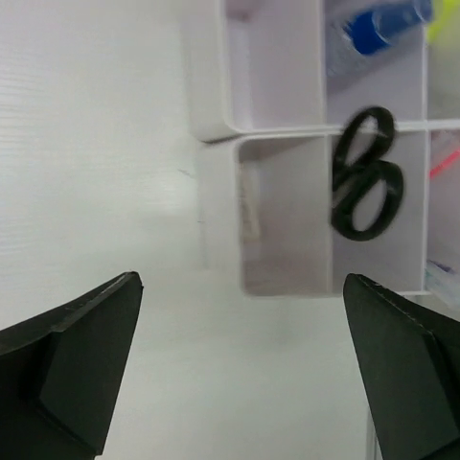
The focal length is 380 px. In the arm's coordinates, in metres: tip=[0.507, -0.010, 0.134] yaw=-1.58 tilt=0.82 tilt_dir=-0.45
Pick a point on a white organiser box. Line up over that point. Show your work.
White organiser box: at (255, 52)
Where the gripper would land: (164, 236)
Error right in the image ≈ 0.063 m
Error up in the image ≈ 0.128 m
Image right, in the arm's axes = (cos(yaw), sin(yaw)) = (cos(-1.58), sin(-1.58)) = (-0.009, -1.000)
Image up, in the arm's axes = (-sin(yaw), cos(yaw)) = (1.000, -0.009)
Move = error right × image right + error up × image up = 0.063 × (-0.009, -1.000) + 0.128 × (1.000, -0.009) = (0.127, -0.064) m
New position = tip + move = (0.507, -0.010) + (0.127, -0.064) = (0.634, -0.074) m
Length of the move = √(0.127² + (-0.064)²) = 0.142 m
Already lined up (within 0.02 m)? 0.142 ≥ 0.02, so no
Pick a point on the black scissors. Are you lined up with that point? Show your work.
Black scissors: at (355, 179)
Where the gripper would land: (164, 236)
Error right in the image ≈ 0.076 m
Error up in the image ≈ 0.040 m
Image right, in the arm's axes = (cos(yaw), sin(yaw)) = (cos(-1.58), sin(-1.58)) = (-0.009, -1.000)
Image up, in the arm's axes = (-sin(yaw), cos(yaw)) = (1.000, -0.009)
Move = error right × image right + error up × image up = 0.076 × (-0.009, -1.000) + 0.040 × (1.000, -0.009) = (0.039, -0.076) m
New position = tip + move = (0.507, -0.010) + (0.039, -0.076) = (0.546, -0.086) m
Length of the move = √(0.039² + (-0.076)²) = 0.085 m
Lined up (within 0.02 m)? 0.085 ≥ 0.02, so no
